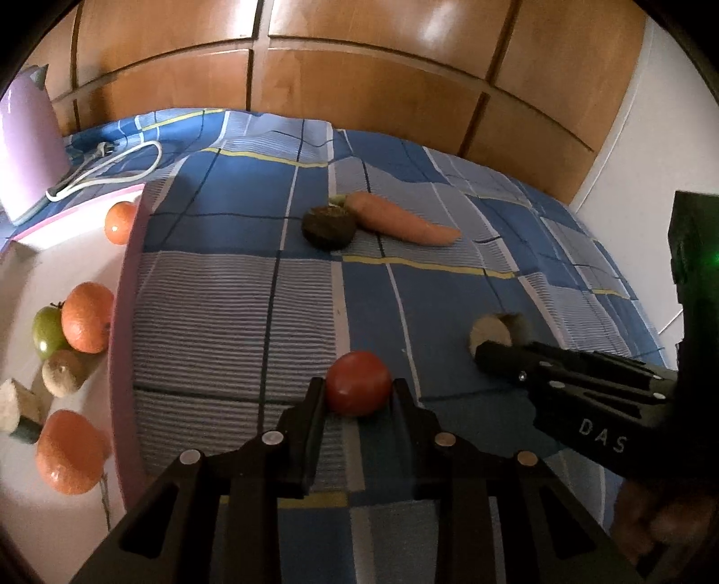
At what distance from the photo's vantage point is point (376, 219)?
211 mm

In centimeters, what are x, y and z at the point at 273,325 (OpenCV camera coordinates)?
(-4.6, 0.7, 14.8)

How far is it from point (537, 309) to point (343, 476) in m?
0.199

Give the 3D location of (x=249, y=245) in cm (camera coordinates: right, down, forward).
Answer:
(-7.8, -4.9, 18.5)

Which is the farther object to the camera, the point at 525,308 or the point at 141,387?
the point at 525,308

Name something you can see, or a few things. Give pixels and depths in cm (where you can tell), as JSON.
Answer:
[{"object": "tomato", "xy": [358, 383], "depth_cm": 11.0}, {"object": "checked cloth", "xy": [224, 306], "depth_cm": 14.9}, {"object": "green apple", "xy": [47, 330]}]

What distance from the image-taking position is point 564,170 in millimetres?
452

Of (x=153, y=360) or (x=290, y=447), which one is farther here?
(x=153, y=360)

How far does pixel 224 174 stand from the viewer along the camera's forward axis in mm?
235

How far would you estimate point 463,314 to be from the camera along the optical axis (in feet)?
0.603

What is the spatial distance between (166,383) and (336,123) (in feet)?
1.448

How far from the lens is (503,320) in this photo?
14.7 cm

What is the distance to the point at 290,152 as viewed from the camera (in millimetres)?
278

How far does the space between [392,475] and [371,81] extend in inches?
19.15

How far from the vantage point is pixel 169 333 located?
128 millimetres

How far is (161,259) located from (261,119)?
0.966 feet

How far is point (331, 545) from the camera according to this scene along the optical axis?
0.084 metres

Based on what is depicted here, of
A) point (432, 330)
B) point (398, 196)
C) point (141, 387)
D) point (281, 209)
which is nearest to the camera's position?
point (141, 387)
